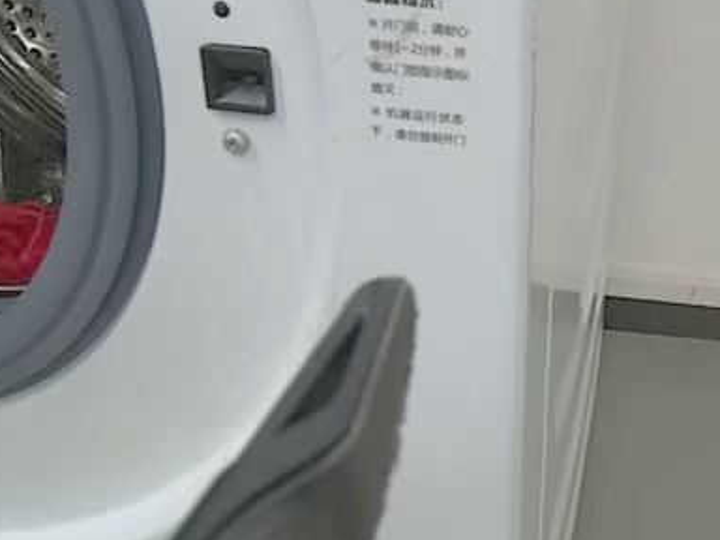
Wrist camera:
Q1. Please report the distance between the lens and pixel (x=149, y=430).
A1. 42.7 centimeters.

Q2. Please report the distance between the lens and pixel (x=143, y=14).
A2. 32.6 centimeters.

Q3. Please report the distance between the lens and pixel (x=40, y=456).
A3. 45.8 centimeters.

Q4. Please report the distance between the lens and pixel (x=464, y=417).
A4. 34.1 centimeters.

